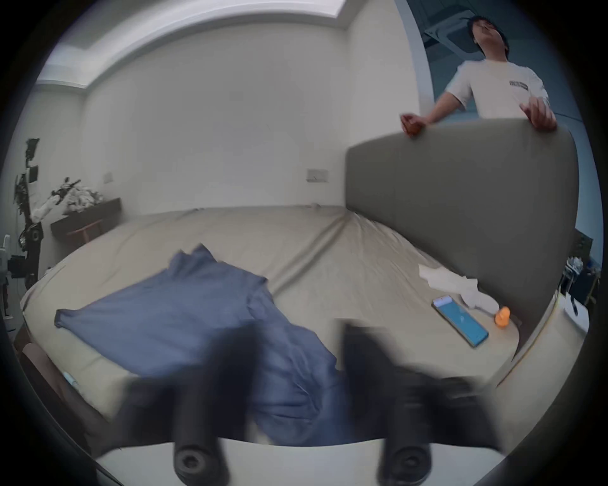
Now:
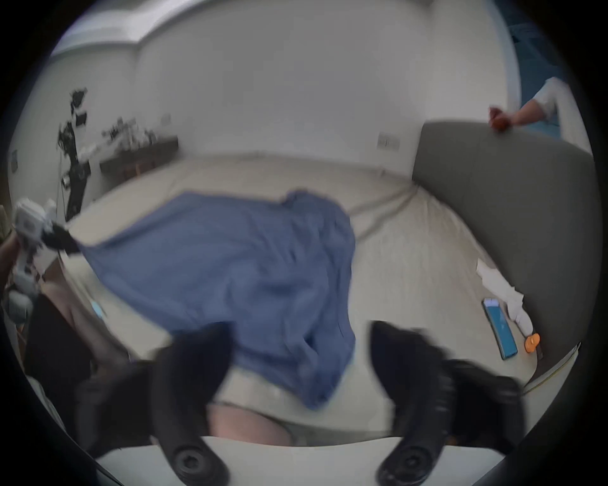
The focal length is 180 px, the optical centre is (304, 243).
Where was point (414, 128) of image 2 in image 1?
[339, 157]
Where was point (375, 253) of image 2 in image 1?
[308, 289]
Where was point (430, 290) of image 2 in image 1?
[370, 310]
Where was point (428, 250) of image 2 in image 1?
[364, 272]
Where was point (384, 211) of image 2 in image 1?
[317, 245]
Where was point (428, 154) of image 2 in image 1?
[356, 180]
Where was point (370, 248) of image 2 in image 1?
[304, 285]
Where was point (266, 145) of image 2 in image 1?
[203, 199]
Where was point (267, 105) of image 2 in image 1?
[200, 160]
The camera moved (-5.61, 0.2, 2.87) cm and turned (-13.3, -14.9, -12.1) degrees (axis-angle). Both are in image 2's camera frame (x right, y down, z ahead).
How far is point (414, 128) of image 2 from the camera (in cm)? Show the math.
In image 1: (339, 157)
Lens distortion: too large to triangulate
Depth ≈ 101.5 cm
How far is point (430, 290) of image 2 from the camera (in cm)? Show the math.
In image 1: (370, 310)
Lens distortion: too large to triangulate
Depth ≈ 30.7 cm
